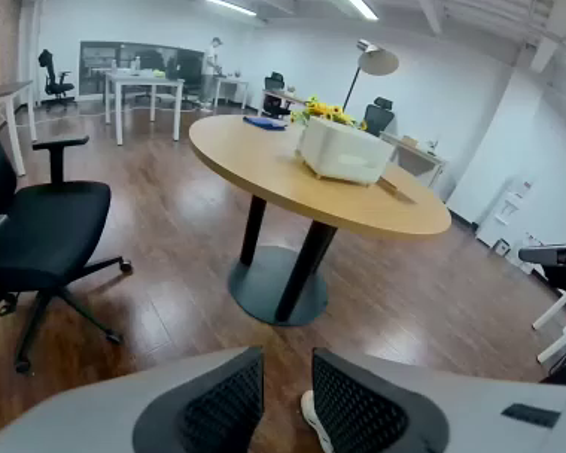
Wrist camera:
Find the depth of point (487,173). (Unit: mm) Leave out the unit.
2526
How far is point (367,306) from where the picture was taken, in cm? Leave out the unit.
124.6
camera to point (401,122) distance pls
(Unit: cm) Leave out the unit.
329.4
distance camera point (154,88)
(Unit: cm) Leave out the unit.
295.0
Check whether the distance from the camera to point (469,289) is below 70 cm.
No.
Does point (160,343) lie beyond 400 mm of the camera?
Yes.
